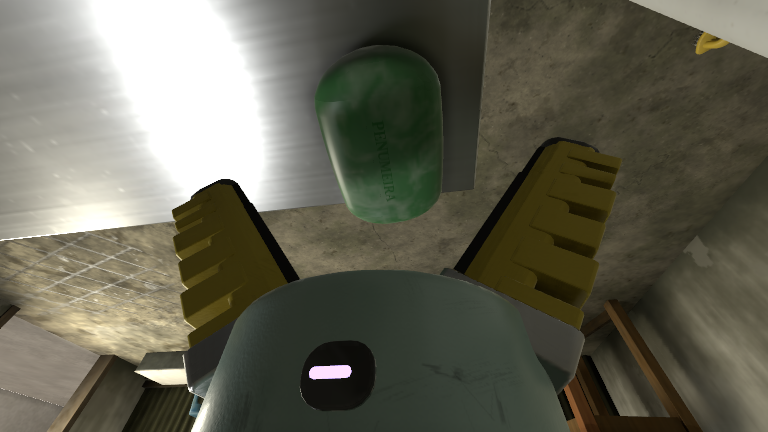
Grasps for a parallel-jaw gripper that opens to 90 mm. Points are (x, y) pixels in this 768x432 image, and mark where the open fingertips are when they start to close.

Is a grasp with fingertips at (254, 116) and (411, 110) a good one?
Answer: No

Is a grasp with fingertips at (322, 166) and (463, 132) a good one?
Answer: Yes

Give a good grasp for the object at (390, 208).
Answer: [[313, 144], [462, 126]]

